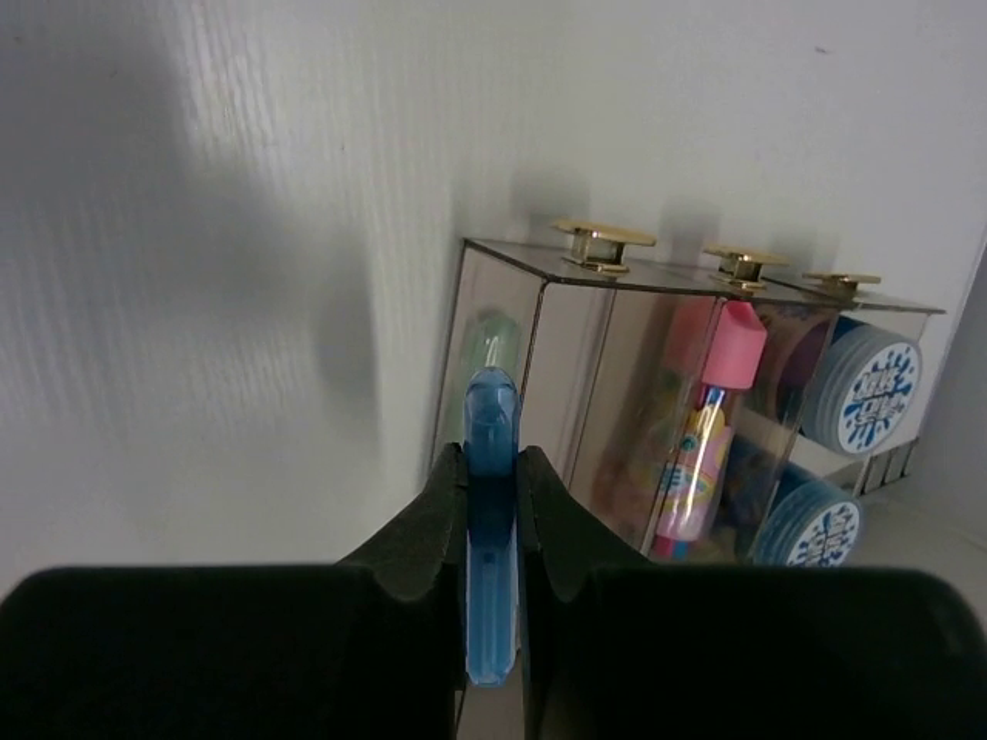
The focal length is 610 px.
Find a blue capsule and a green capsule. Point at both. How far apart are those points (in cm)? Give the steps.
Blue capsule: at (492, 541), depth ~ 13.0 cm
Green capsule: at (492, 344), depth ~ 25.3 cm
Offset in the image plane ~ 4.9 cm
Depth offset = 25.3 - 13.0 = 12.3 cm
Straight-line distance = sqrt(offset in the image plane**2 + depth offset**2) = sqrt(4.9**2 + 12.3**2) = 13.2 cm
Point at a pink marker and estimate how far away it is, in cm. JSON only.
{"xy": [707, 424], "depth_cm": 28.2}
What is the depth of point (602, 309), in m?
0.28
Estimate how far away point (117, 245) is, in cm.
17.9
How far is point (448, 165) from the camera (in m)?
0.22
